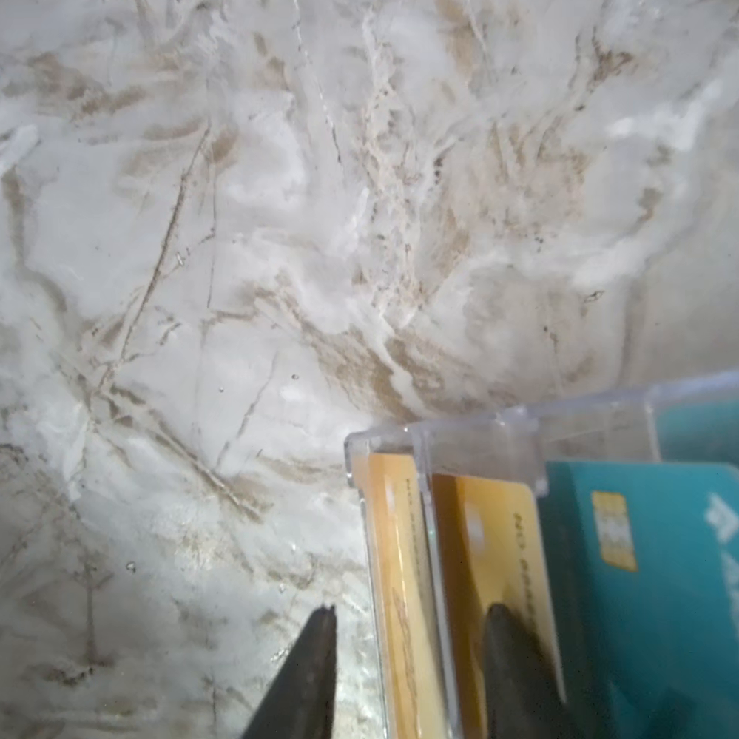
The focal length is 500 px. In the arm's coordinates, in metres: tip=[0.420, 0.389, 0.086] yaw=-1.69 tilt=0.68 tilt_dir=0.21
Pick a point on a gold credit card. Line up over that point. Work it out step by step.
Gold credit card: pixel (487, 513)
Going straight down, the gripper lands at: (430, 599)
Error right in the picture ≈ 0.016 m
Error up in the picture ≈ 0.021 m
Picture right, in the arm's axes = (cos(yaw), sin(yaw)) = (cos(-1.69), sin(-1.69)) = (-0.119, -0.993)
Picture up, in the arm's axes = (-sin(yaw), cos(yaw)) = (0.993, -0.119)
Move = error right * picture right + error up * picture up = 0.016 * (-0.119, -0.993) + 0.021 * (0.993, -0.119) = (0.019, -0.018) m
New position = tip + move = (0.420, 0.389) + (0.019, -0.018) = (0.439, 0.371) m
Length of the move = sqrt(0.019^2 + (-0.018)^2) = 0.026 m
Lined up before moving (within 0.02 m)? 0.026 >= 0.02, so no
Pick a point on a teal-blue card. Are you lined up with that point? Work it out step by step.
Teal-blue card: pixel (679, 685)
Going straight down, the gripper lands at: (430, 599)
Error right in the picture ≈ 0.043 m
Error up in the picture ≈ 0.002 m
Picture right, in the arm's axes = (cos(yaw), sin(yaw)) = (cos(-1.69), sin(-1.69)) = (-0.119, -0.993)
Picture up, in the arm's axes = (-sin(yaw), cos(yaw)) = (0.993, -0.119)
Move = error right * picture right + error up * picture up = 0.043 * (-0.119, -0.993) + 0.002 * (0.993, -0.119) = (-0.003, -0.043) m
New position = tip + move = (0.420, 0.389) + (-0.003, -0.043) = (0.417, 0.346) m
Length of the move = sqrt((-0.003)^2 + (-0.043)^2) = 0.043 m
Lined up (within 0.02 m)? 0.043 >= 0.02, so no
